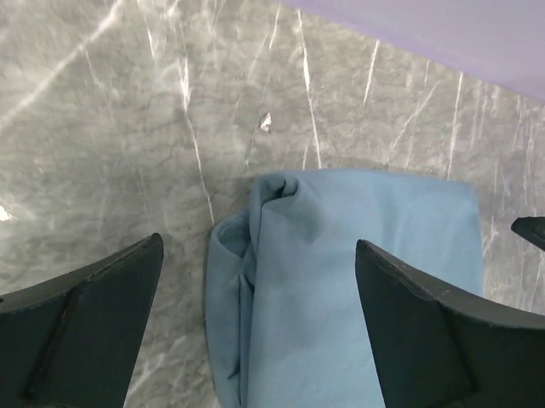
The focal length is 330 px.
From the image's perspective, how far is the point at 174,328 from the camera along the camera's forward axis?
0.654 feet

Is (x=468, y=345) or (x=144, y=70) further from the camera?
(x=144, y=70)

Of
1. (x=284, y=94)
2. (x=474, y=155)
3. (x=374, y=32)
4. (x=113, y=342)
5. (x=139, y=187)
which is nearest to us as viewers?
(x=113, y=342)

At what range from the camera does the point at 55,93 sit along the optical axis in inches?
6.55

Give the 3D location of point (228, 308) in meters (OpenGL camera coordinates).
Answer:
(-0.026, -0.063, -0.204)

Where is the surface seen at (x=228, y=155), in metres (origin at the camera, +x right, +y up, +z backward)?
(-0.028, 0.033, -0.219)

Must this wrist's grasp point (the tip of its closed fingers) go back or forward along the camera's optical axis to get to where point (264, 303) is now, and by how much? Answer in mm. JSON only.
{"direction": "forward", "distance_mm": 49}

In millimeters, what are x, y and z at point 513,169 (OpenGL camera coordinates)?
(339, 51, -462)

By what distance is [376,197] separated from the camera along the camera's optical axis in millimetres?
260

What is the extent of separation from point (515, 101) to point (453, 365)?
0.540 metres

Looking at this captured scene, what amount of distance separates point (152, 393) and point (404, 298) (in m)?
0.167

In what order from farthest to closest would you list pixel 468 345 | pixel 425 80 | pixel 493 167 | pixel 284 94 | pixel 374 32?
pixel 493 167 > pixel 425 80 > pixel 374 32 > pixel 284 94 > pixel 468 345

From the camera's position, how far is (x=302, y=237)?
209 mm

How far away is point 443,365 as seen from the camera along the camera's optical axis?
7.3 centimetres

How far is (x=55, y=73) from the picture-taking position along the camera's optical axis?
0.546 feet

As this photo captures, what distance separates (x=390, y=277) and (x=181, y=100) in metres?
0.160

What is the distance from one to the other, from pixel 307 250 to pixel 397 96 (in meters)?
0.196

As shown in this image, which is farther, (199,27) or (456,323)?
(199,27)

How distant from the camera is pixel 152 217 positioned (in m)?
0.193

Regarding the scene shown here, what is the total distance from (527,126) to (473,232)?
27.3cm

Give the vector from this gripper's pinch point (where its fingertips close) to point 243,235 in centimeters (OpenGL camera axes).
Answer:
(-1.1, -0.1, -6.3)

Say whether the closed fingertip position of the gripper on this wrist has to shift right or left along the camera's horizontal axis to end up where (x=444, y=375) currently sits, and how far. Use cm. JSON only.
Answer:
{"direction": "right", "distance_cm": 4.4}

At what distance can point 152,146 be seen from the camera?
192 millimetres

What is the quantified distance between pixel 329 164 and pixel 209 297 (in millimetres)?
139

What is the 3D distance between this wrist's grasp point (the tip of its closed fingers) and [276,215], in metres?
0.051

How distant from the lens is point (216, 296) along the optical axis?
20.5 cm

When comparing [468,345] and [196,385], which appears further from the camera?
[196,385]
